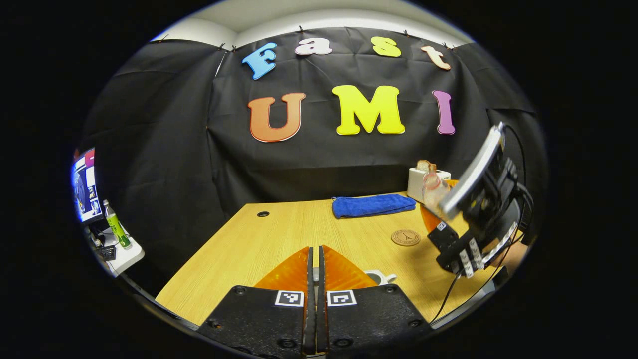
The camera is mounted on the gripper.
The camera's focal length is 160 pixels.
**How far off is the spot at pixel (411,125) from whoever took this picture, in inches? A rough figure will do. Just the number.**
26

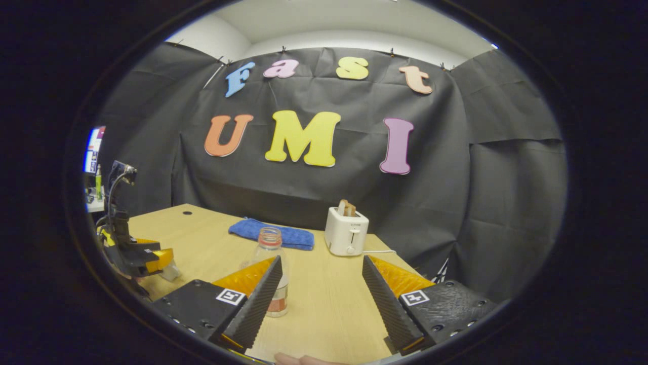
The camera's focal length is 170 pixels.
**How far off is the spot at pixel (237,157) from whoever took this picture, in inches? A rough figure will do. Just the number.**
30

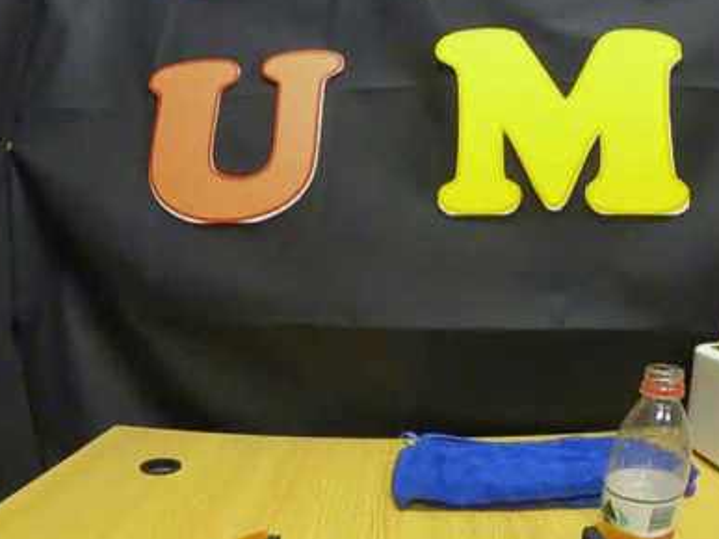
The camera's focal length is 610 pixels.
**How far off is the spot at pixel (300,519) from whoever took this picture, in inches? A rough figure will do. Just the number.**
21

